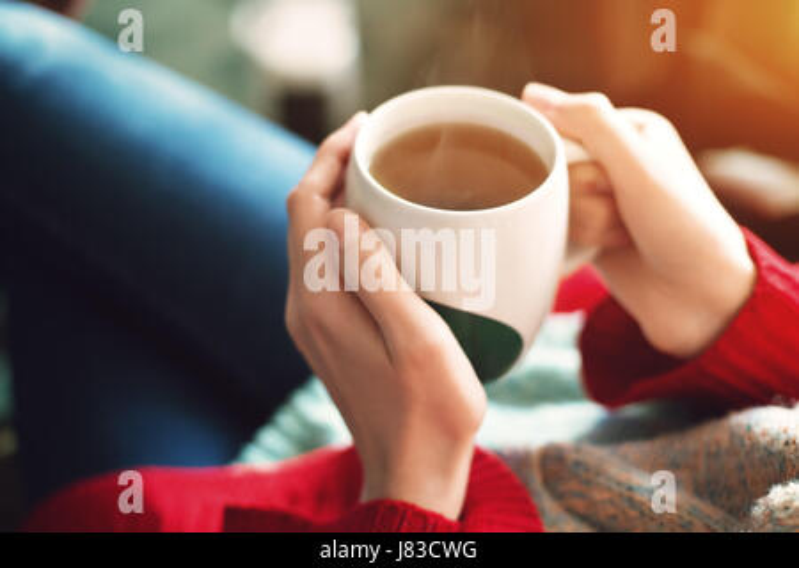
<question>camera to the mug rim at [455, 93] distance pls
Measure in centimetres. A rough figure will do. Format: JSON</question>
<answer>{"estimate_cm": 49}</answer>
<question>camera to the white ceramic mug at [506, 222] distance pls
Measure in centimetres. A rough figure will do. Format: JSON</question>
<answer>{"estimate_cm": 45}</answer>
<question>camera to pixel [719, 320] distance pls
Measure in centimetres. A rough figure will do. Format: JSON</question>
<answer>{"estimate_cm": 54}</answer>
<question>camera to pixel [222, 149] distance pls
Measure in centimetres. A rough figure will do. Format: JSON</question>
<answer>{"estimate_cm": 74}</answer>
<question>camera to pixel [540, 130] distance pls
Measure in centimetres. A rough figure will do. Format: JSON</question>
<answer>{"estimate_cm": 48}</answer>
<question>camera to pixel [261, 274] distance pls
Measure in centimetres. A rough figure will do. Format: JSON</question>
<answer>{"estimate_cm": 70}</answer>
